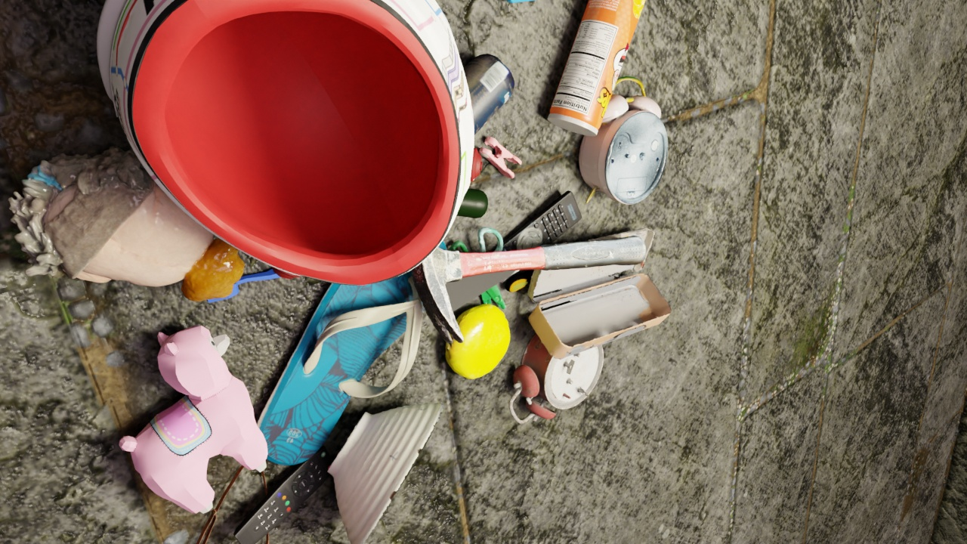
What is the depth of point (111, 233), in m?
0.514
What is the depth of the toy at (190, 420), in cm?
62.7
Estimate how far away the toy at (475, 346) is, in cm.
83.8
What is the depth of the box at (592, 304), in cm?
90.7
